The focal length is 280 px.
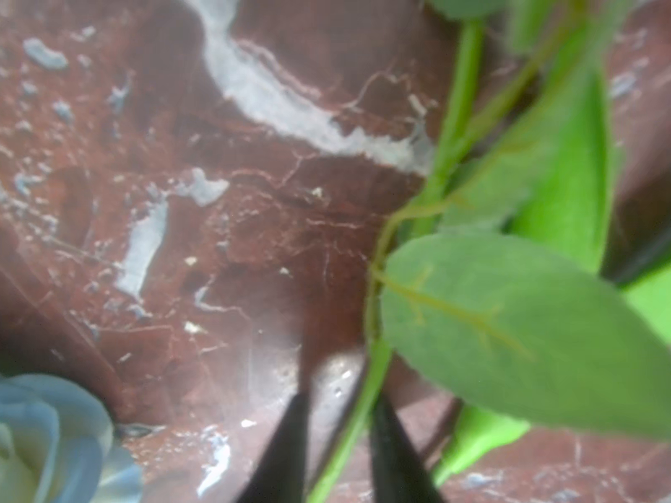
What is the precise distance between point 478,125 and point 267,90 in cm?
5.2

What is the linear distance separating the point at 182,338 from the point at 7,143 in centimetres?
6.9

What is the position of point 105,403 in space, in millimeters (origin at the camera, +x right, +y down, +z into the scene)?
(-86, 53, 106)

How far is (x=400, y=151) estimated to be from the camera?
0.071m

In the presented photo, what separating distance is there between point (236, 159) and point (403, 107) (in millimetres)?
44

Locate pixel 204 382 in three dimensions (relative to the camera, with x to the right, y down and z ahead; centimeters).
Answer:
(-4.6, 4.3, 10.0)

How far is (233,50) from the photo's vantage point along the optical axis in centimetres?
6.6

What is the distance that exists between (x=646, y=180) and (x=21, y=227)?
172 millimetres

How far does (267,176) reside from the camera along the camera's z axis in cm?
7.5

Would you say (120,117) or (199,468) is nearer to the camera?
(120,117)

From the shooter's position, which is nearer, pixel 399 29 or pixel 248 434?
pixel 399 29

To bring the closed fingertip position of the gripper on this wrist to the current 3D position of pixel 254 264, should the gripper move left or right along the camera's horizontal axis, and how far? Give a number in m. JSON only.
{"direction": "left", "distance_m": 0.025}

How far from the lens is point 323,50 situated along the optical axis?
6.5cm

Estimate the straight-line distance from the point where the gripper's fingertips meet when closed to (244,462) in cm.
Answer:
4.8

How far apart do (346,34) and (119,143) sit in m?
0.064

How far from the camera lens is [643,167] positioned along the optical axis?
2.68 inches

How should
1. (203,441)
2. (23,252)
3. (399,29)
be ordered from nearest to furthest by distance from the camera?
(399,29)
(23,252)
(203,441)

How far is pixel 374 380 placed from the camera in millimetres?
93

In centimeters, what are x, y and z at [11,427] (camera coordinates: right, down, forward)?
(-9.6, 4.8, 8.4)

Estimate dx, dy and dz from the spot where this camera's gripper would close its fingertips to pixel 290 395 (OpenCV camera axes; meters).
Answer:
(-0.017, -0.002, 0.003)

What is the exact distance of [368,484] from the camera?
11.1cm

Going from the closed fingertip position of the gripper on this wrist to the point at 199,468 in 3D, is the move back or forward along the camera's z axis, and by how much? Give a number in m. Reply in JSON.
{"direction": "forward", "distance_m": 0.018}

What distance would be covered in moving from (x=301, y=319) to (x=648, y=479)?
0.438 ft

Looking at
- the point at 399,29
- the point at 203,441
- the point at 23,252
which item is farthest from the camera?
the point at 203,441

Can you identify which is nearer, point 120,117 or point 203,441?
point 120,117

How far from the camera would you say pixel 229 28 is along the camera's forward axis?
2.55 inches

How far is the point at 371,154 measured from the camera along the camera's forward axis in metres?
0.072
